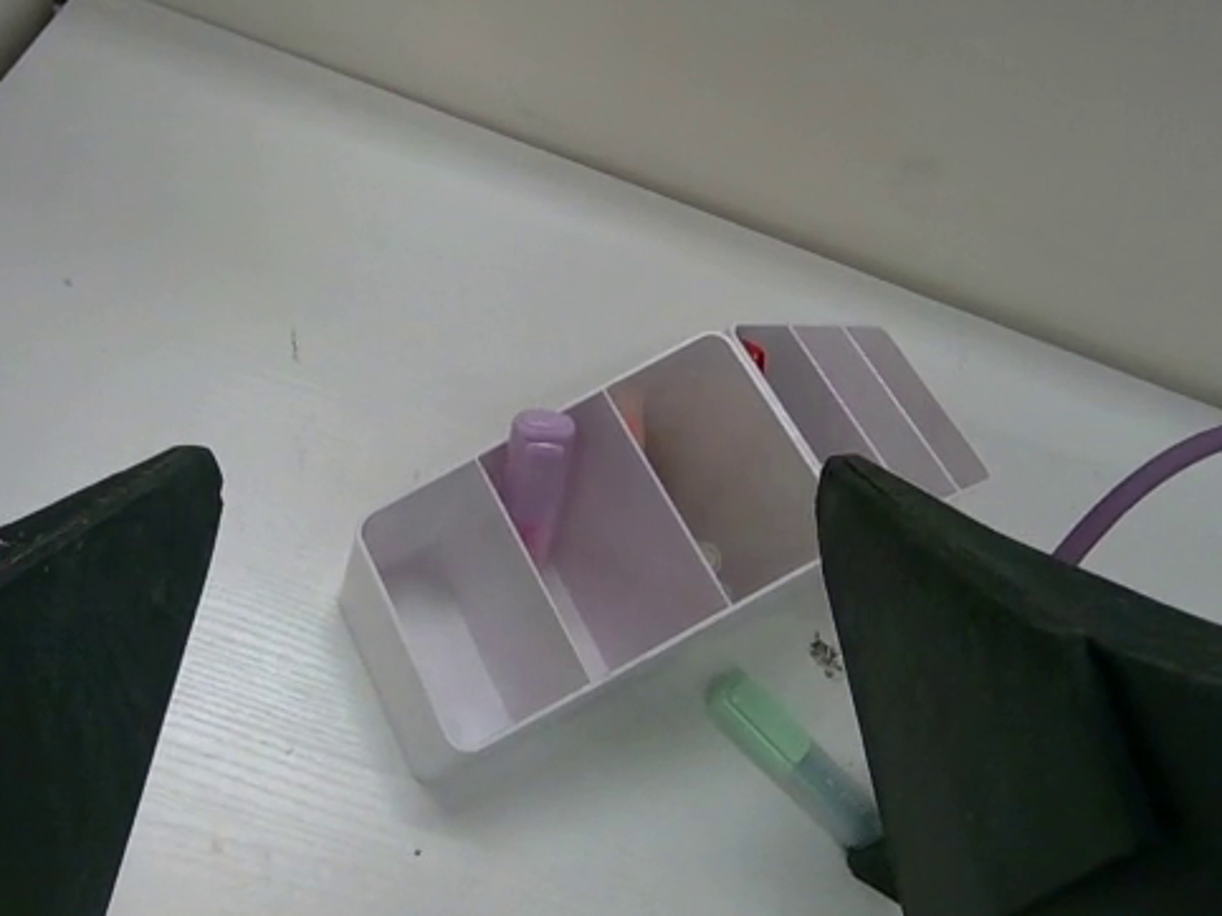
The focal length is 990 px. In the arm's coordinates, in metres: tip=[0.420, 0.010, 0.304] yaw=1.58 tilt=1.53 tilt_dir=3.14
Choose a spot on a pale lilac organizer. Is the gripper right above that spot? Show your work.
Pale lilac organizer: at (484, 643)
Going straight down, the gripper lands at: (304, 838)
Error right in the picture ≈ 0.061 m
Error up in the picture ≈ 0.075 m
Picture right, in the arm's axes = (cos(yaw), sin(yaw)) = (cos(1.58), sin(1.58)) = (-0.009, 1.000)
Picture up, in the arm's axes = (-sin(yaw), cos(yaw)) = (-1.000, -0.009)
Move = error right * picture right + error up * picture up = 0.061 * (-0.009, 1.000) + 0.075 * (-1.000, -0.009) = (-0.076, 0.060) m
New position = tip + move = (0.420, 0.010) + (-0.076, 0.060) = (0.344, 0.070) m
Length of the move = sqrt((-0.076)^2 + 0.060^2) = 0.097 m
Lined up (within 0.02 m)? 0.097 >= 0.02, so no
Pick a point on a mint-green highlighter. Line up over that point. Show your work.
Mint-green highlighter: at (742, 707)
Going straight down, the gripper lands at: (304, 838)
Error right in the picture ≈ 0.185 m
Error up in the picture ≈ 0.065 m
Picture right, in the arm's axes = (cos(yaw), sin(yaw)) = (cos(1.58), sin(1.58)) = (-0.009, 1.000)
Picture up, in the arm's axes = (-sin(yaw), cos(yaw)) = (-1.000, -0.009)
Move = error right * picture right + error up * picture up = 0.185 * (-0.009, 1.000) + 0.065 * (-1.000, -0.009) = (-0.067, 0.184) m
New position = tip + move = (0.420, 0.010) + (-0.067, 0.184) = (0.353, 0.194) m
Length of the move = sqrt((-0.067)^2 + 0.184^2) = 0.196 m
Lined up before moving (within 0.02 m)? 0.196 >= 0.02, so no
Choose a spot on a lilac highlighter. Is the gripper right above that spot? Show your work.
Lilac highlighter: at (540, 436)
Going straight down, the gripper lands at: (304, 838)
Error right in the picture ≈ 0.056 m
Error up in the picture ≈ 0.119 m
Picture right, in the arm's axes = (cos(yaw), sin(yaw)) = (cos(1.58), sin(1.58)) = (-0.009, 1.000)
Picture up, in the arm's axes = (-sin(yaw), cos(yaw)) = (-1.000, -0.009)
Move = error right * picture right + error up * picture up = 0.056 * (-0.009, 1.000) + 0.119 * (-1.000, -0.009) = (-0.120, 0.055) m
New position = tip + move = (0.420, 0.010) + (-0.120, 0.055) = (0.300, 0.065) m
Length of the move = sqrt((-0.120)^2 + 0.055^2) = 0.132 m
Lined up (within 0.02 m)? 0.132 >= 0.02, so no
